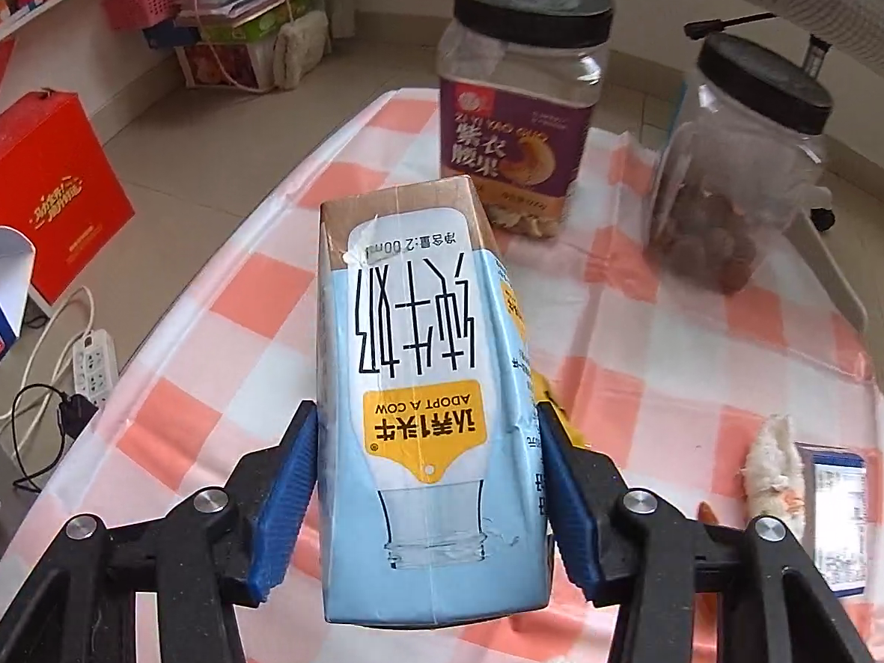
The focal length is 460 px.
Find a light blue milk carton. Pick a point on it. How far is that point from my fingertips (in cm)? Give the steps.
Where the fingertips would meet: pixel (433, 427), depth ≈ 12.9 cm
Light blue milk carton: pixel (430, 484), depth ≈ 9.4 cm
Forward = object depth - fingertip depth = 9.4 - 12.9 = -3.5 cm
Right of the fingertips ≈ -0.1 cm
Down from the fingertips ≈ 0.3 cm
Total distance = √(forward² + right² + down²) = √((-3.5)² + (-0.1)² + 0.3²) = 3.5 cm
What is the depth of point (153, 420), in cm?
24.1
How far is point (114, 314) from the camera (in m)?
0.623
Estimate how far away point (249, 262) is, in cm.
31.6
